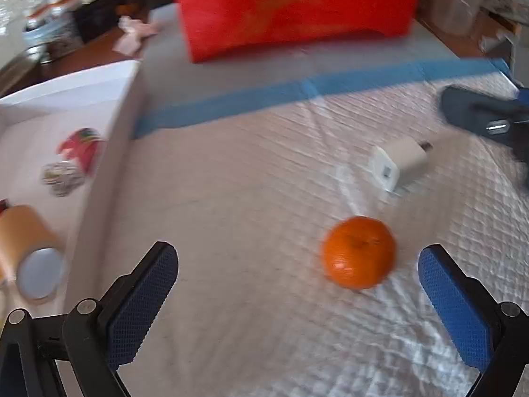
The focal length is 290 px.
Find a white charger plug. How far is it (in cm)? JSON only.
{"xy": [399, 166], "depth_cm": 17.7}
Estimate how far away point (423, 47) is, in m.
0.33
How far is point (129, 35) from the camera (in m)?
0.31
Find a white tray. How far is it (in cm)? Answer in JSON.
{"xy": [113, 123], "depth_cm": 18.0}
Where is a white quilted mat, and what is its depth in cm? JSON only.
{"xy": [282, 332], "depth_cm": 13.9}
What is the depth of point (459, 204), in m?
0.19
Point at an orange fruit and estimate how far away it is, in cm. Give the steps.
Position in the image: (358, 251)
Opposite edges: (320, 246), (396, 259)
Span in the image = sqrt((396 - 320)^2 + (259 - 246)^2) = 77 px
Physical span: about 4.1 cm
Depth = focal length * physical span / span in the image = 290 * 4.1 / 77 = 15.4 cm
